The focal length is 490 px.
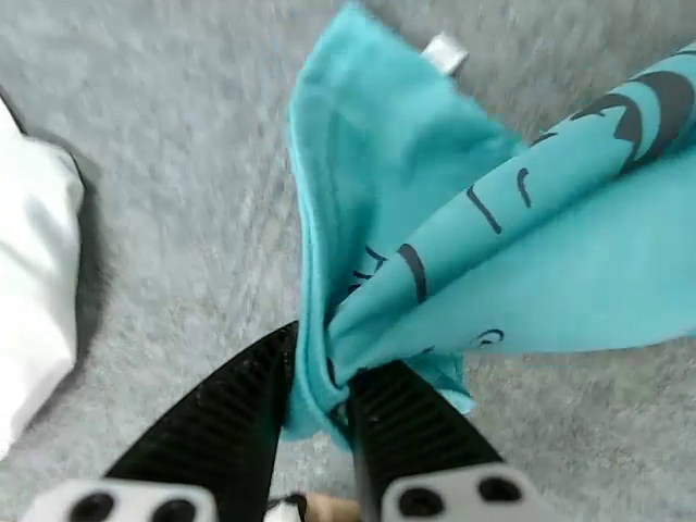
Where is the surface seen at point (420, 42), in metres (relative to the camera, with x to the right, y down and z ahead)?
(0.034, -0.084, 0.196)

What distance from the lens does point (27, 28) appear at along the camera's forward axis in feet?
0.640

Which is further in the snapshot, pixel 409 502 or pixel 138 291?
pixel 138 291

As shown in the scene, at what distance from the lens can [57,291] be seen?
0.232 metres

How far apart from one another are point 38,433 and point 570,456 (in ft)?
0.944

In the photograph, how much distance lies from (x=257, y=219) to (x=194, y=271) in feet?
0.132

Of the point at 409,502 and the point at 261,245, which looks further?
the point at 261,245

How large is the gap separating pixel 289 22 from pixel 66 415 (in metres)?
0.226

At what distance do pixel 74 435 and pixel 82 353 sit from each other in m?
0.053

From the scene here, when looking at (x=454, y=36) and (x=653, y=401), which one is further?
(x=653, y=401)

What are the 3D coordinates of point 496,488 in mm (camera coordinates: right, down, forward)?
(25, 36, 77)

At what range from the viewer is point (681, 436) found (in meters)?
0.265

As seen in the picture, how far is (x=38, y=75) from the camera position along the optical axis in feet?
0.660

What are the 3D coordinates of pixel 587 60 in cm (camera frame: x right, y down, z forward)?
(10.2, -7.8, 19.8)

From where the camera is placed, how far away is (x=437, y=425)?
9.3cm

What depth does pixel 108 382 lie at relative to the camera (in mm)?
255

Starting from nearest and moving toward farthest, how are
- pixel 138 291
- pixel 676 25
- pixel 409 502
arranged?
1. pixel 409 502
2. pixel 676 25
3. pixel 138 291

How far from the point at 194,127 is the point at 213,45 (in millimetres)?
34

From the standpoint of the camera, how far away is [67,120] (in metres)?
0.207

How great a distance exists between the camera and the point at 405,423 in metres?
0.095

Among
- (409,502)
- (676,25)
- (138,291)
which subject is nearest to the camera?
(409,502)

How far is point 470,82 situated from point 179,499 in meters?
0.184

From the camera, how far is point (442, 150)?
0.168 metres
